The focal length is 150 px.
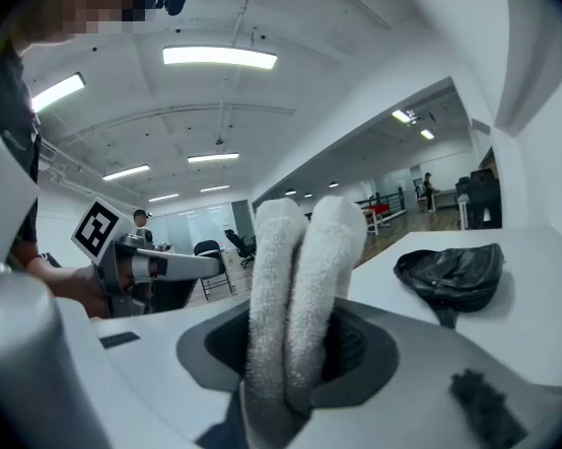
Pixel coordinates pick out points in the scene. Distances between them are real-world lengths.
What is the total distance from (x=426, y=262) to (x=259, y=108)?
11.729ft

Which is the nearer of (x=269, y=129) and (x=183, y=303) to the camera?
(x=183, y=303)

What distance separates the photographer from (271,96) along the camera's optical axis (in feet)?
8.16

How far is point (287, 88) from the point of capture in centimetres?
232.2

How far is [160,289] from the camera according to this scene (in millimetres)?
166

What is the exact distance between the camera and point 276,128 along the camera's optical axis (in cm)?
391.2

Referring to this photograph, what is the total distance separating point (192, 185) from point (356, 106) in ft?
20.33

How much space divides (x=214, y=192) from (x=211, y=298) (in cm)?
470.1

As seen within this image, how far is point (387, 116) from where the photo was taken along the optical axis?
59.40 inches

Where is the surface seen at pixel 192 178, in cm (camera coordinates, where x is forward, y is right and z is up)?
(571.3, -368.0, 185.7)

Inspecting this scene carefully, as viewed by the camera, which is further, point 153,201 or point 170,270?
point 153,201

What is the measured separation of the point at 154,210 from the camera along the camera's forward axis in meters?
5.34

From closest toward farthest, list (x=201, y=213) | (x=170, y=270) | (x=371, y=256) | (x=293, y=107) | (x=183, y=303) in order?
1. (x=170, y=270)
2. (x=183, y=303)
3. (x=371, y=256)
4. (x=293, y=107)
5. (x=201, y=213)

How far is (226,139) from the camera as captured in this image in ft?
13.23

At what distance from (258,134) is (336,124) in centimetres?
276.1

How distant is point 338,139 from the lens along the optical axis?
86.60 inches

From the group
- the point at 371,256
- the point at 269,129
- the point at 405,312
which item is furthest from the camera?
the point at 269,129

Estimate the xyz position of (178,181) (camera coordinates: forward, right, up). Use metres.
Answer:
(5.557, -4.259, 1.723)

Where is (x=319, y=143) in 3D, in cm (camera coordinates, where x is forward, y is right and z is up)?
(264.2, 71.4, 155.9)

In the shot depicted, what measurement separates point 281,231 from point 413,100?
238.1 cm

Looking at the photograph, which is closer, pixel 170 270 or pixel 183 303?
pixel 170 270

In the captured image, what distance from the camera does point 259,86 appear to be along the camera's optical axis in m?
2.17

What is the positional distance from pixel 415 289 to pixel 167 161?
608.7 cm
